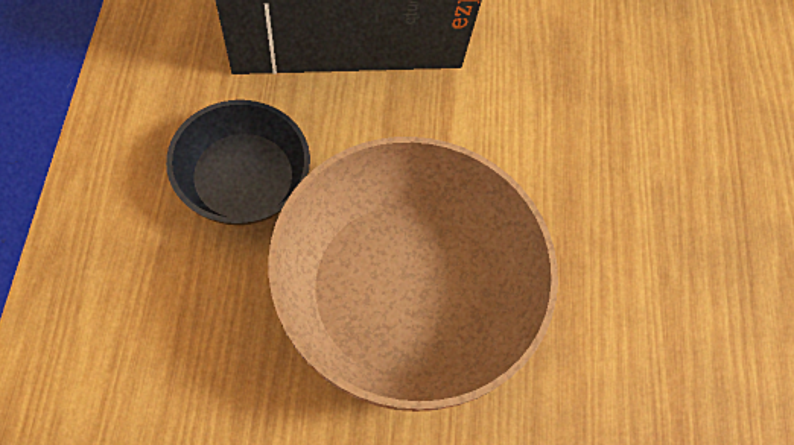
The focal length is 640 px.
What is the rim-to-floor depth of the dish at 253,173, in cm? 1.2
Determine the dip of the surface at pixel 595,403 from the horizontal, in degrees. 0
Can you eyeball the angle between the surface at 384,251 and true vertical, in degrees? 90
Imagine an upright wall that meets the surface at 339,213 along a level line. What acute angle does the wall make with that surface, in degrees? 44
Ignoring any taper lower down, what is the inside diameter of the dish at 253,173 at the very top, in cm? 4.9
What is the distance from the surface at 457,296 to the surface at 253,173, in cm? 9.5
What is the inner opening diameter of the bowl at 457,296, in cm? 9.3
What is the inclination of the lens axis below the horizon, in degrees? 64
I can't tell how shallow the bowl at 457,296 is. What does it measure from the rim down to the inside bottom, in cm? 2.7
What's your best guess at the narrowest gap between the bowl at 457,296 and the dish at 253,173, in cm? 0.8
